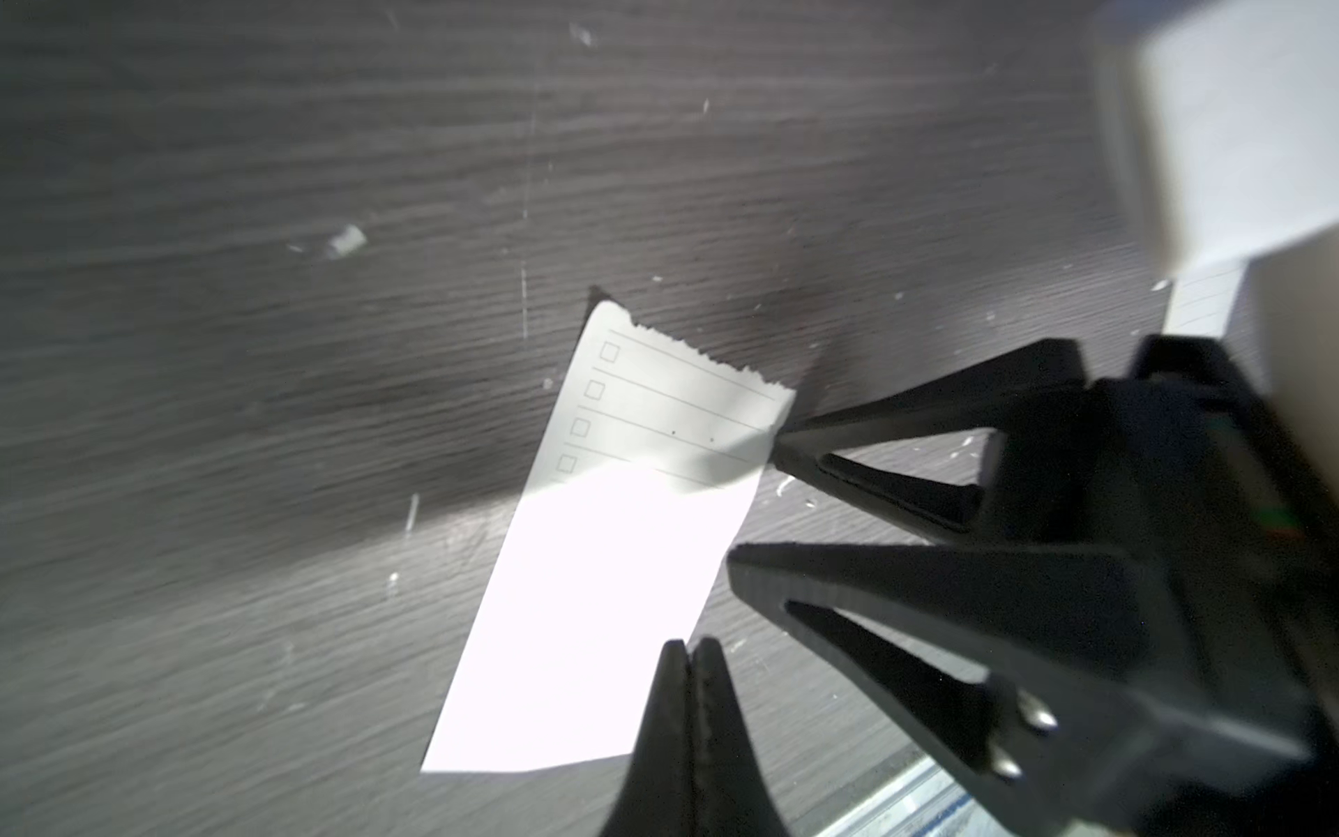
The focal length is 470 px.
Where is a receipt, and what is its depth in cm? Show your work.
Position in the image: (662, 423)
Endpoints: (525, 770), (694, 350)
Span in the image = √((694 − 525)² + (770 − 350)²) = 453 px
Real span ≈ 13.3 cm
Depth = focal length × real span / span in the image = 470 × 13.3 / 453 = 13.8 cm
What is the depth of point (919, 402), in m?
0.12
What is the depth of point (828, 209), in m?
0.13
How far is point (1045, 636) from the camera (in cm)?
7.2
